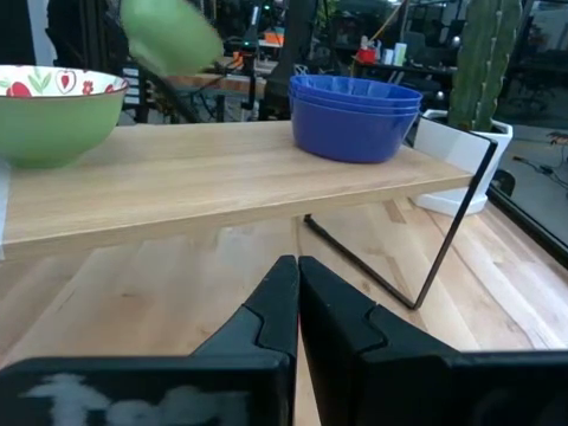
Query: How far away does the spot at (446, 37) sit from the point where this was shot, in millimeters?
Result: 4006 millimeters
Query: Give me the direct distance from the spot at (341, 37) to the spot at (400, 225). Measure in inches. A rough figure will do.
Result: 137 inches
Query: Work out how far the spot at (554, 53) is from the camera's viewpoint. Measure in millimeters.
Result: 3663 millimeters
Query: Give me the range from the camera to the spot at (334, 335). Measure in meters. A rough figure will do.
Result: 0.07 meters
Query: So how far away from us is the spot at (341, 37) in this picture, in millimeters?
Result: 3608 millimeters
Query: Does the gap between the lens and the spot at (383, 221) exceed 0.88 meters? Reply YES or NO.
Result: NO
